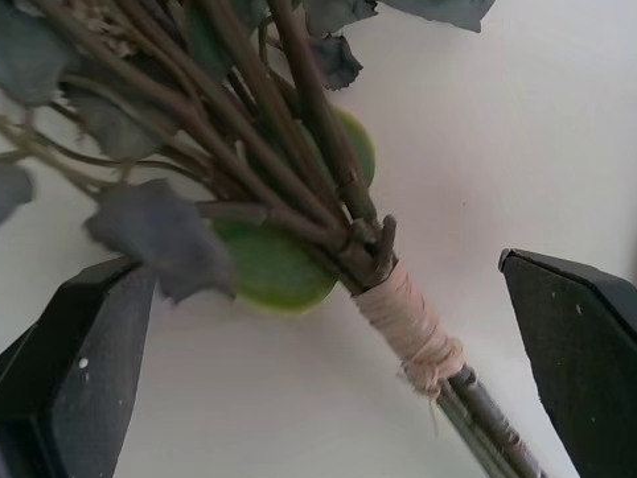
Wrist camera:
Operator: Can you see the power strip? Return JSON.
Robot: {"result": false}
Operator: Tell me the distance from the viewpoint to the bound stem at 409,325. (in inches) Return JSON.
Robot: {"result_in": 4.7}
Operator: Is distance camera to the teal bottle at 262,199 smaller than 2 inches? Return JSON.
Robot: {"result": null}
